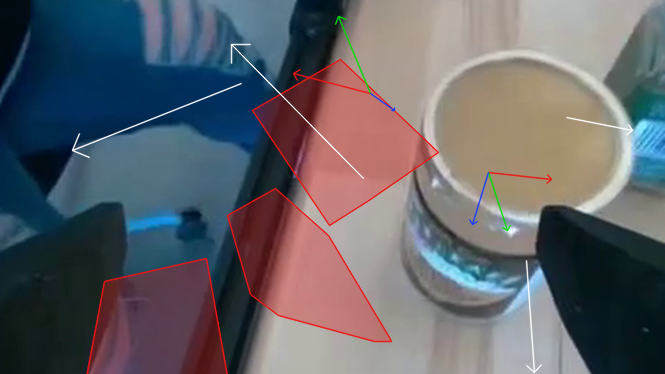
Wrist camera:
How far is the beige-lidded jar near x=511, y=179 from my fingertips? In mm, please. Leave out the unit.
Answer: 73
